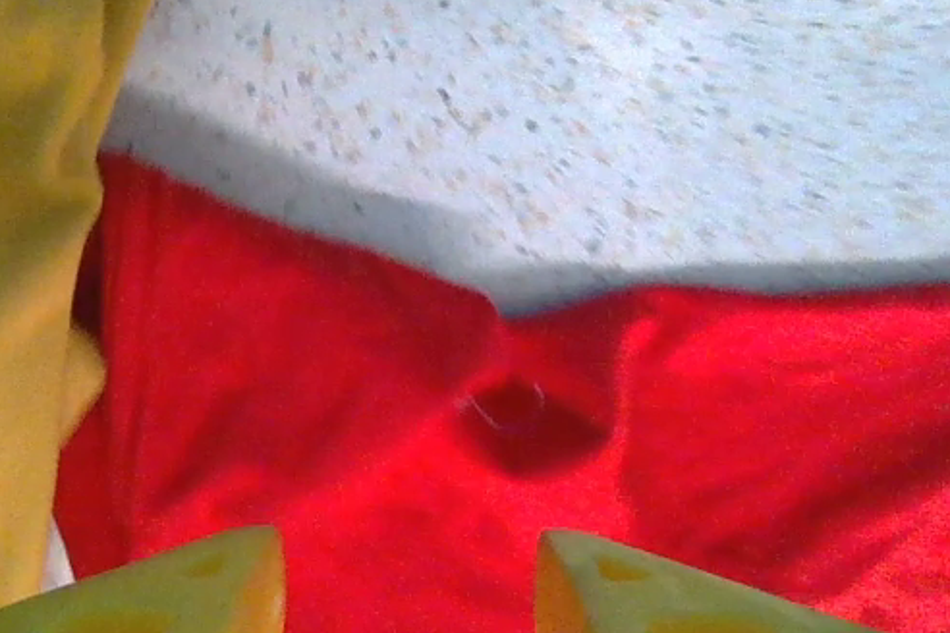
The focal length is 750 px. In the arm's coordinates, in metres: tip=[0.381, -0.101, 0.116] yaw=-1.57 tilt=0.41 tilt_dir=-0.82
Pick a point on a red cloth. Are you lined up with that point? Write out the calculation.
Red cloth: pixel (811, 448)
Spot straight below the gripper: (303, 383)
Error right in the image ≈ 0.165 m
Error up in the image ≈ -0.045 m
Image right, in the arm's axes = (cos(yaw), sin(yaw)) = (cos(-1.57), sin(-1.57)) = (0.001, -1.000)
Image up, in the arm's axes = (-sin(yaw), cos(yaw)) = (1.000, 0.001)
Move = error right · image right + error up · image up = 0.165 · (0.001, -1.000) + (-0.045) · (1.000, 0.001) = (-0.045, -0.165) m
New position = tip + move = (0.381, -0.101) + (-0.045, -0.165) = (0.336, -0.266) m
Length of the move = √((-0.045)² + (-0.165)²) = 0.171 m
Lined up (within 0.02 m)? 0.171 ≥ 0.02, so no
